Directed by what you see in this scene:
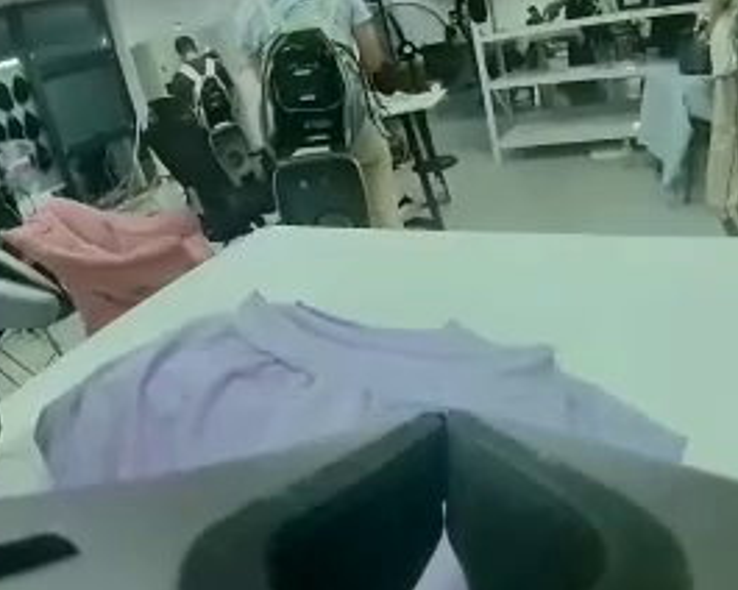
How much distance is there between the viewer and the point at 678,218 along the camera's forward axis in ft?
5.671

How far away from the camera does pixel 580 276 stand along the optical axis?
35.9 centimetres

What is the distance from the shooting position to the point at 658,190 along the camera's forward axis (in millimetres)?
1996

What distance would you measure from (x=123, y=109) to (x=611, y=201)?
465.4 cm

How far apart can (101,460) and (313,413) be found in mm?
181

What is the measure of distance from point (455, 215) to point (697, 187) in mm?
1447

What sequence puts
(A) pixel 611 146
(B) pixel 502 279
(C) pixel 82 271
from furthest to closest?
(A) pixel 611 146 → (C) pixel 82 271 → (B) pixel 502 279

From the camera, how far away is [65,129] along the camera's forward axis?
353.6cm

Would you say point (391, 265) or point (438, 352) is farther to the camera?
point (391, 265)

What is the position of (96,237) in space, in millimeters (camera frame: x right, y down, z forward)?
(-1315, -226, 1895)

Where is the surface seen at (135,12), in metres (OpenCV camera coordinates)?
(-2.550, -2.753, 3.556)

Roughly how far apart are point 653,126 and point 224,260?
2393mm

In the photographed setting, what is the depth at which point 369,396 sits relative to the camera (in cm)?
31.2

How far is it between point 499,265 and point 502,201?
2286 millimetres

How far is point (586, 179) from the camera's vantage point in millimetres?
2426

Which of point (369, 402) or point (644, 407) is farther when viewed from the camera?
point (369, 402)

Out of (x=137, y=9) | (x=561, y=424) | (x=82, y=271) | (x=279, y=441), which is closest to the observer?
(x=561, y=424)

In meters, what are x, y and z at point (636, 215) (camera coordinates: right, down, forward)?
(1.386, -0.375, 1.886)

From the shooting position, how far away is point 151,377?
0.391 m

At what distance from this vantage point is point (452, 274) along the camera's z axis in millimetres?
433

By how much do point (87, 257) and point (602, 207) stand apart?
2.470 meters

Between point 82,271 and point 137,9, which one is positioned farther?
point 137,9

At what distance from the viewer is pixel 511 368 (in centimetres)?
27.3
